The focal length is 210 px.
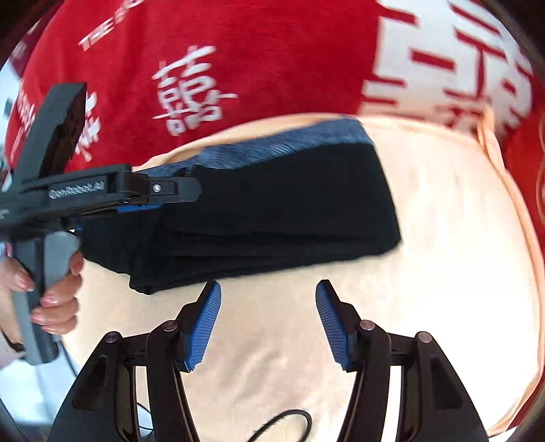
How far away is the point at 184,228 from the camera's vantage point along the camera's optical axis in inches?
9.97

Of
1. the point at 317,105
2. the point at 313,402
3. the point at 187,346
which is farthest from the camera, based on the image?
the point at 317,105

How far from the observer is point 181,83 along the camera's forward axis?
0.23 meters

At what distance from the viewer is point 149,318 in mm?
245

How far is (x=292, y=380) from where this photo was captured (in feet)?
0.56

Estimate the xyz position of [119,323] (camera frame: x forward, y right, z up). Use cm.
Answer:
(26.0, -24.7, -15.4)

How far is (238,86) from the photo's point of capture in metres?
0.23

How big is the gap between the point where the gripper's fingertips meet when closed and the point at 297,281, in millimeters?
83

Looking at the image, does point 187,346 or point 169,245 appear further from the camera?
point 169,245

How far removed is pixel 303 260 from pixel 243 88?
0.766 feet

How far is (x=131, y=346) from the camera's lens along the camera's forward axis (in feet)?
0.20

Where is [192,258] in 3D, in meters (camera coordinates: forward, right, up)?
(0.239, -0.090, -0.033)

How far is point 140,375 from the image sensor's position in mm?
213

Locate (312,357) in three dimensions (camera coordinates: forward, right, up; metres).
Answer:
(0.173, 0.043, -0.122)

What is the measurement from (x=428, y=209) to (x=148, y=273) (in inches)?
14.37

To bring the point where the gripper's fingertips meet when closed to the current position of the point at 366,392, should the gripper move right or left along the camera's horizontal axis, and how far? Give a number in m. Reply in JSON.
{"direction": "right", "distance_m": 0.027}

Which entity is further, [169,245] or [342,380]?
[169,245]

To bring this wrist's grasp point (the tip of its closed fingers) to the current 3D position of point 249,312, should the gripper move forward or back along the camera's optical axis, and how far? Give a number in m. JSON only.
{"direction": "forward", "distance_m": 0.078}

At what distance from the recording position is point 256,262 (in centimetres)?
21.7

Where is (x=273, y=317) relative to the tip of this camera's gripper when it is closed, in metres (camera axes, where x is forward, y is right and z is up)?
(0.070, 0.004, -0.049)

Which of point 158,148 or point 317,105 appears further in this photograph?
point 158,148

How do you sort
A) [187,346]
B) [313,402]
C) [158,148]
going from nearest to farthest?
[187,346], [313,402], [158,148]

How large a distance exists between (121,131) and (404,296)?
53.2cm

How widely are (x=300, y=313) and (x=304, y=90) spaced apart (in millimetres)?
267

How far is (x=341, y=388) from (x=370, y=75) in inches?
14.02

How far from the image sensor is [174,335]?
68 mm

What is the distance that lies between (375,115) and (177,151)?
33.5 cm
